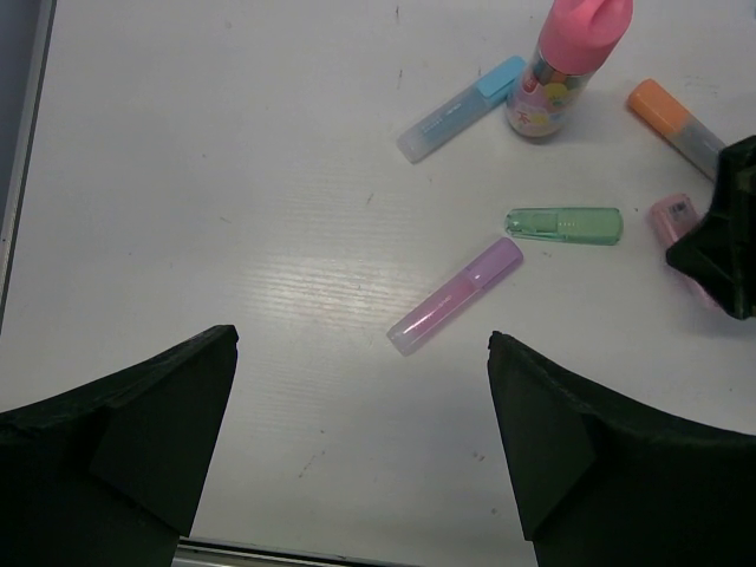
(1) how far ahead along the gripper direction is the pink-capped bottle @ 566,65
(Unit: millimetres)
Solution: 187
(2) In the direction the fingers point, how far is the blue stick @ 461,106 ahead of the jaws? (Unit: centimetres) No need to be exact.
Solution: 25
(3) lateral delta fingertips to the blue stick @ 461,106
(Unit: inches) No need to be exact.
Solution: 3 to the right
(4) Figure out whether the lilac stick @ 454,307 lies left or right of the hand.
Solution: right
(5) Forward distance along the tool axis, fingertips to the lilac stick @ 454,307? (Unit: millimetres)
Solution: 125
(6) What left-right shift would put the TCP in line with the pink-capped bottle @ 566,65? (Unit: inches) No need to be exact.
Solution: 4 to the right
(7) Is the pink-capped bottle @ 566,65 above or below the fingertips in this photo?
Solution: above
